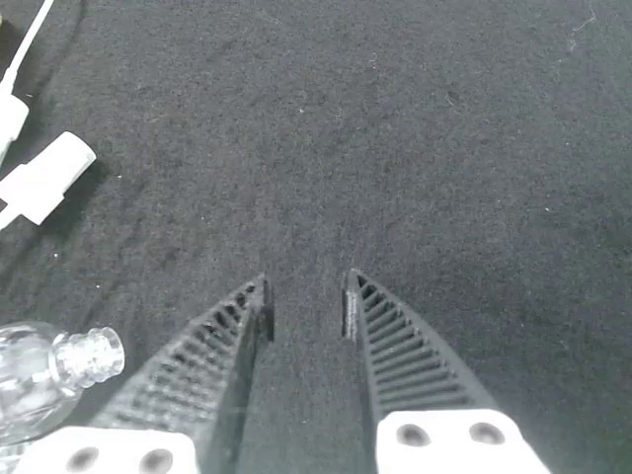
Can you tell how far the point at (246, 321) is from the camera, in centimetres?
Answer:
That's 11.9 cm.
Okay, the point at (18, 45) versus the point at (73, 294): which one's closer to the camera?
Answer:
Pretty sure it's the point at (73, 294).
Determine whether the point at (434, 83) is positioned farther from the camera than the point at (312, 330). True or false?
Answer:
True.
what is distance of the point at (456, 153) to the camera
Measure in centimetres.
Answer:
About 21.2 cm.
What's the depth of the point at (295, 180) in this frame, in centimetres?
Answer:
Somewhere near 21.1 cm.
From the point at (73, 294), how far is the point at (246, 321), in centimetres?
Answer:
Straight line: 11.7 cm.
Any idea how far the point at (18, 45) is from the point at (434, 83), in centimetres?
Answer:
Around 22.9 cm.
